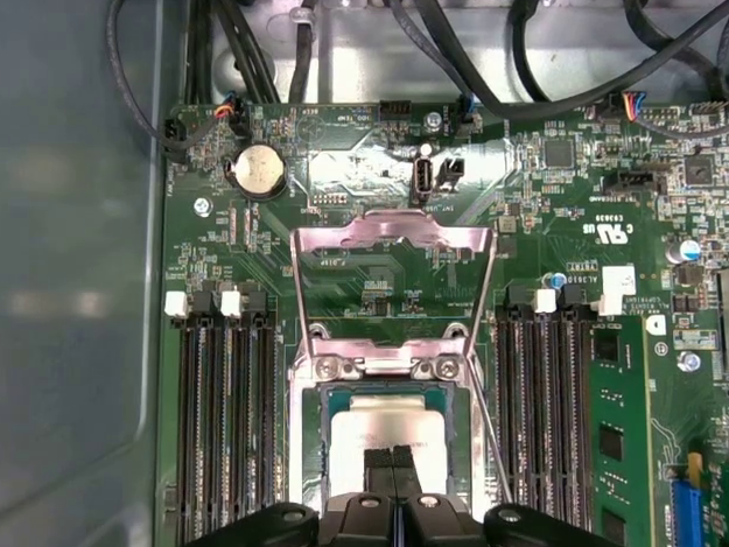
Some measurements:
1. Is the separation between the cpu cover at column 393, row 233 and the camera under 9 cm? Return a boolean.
false
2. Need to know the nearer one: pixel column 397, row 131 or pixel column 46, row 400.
pixel column 46, row 400
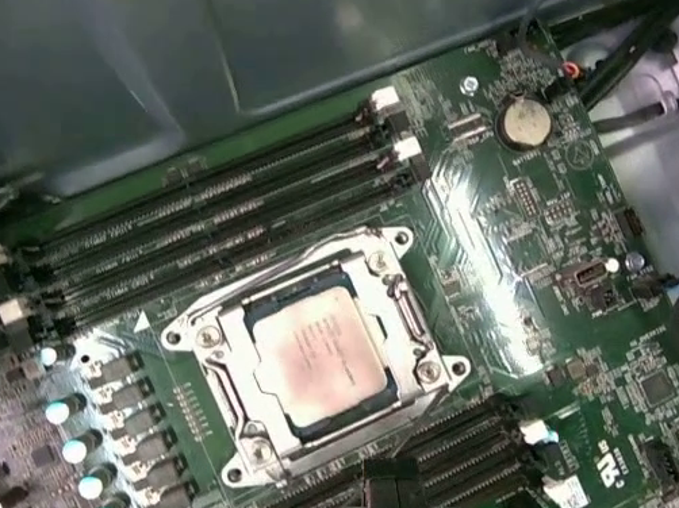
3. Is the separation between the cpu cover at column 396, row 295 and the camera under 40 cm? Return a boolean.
true
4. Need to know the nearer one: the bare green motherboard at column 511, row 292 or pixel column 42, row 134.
pixel column 42, row 134
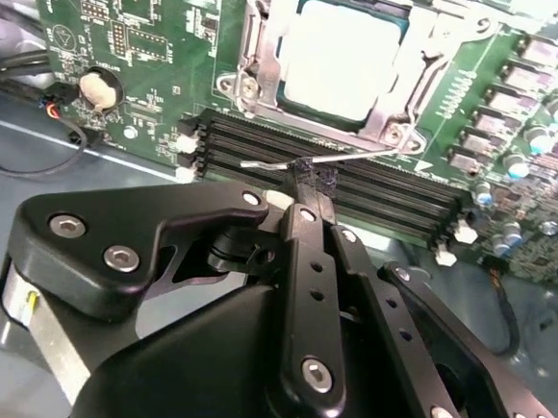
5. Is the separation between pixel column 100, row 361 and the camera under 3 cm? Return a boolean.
false
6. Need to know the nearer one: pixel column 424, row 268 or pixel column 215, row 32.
pixel column 215, row 32
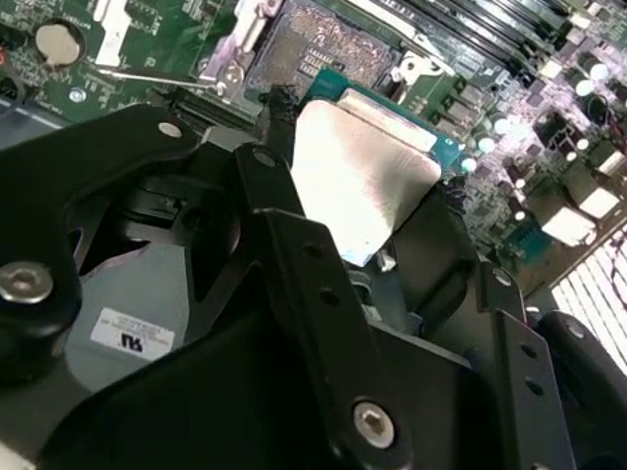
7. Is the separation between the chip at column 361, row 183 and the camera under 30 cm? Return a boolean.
true
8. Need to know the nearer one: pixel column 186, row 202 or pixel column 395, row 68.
pixel column 186, row 202
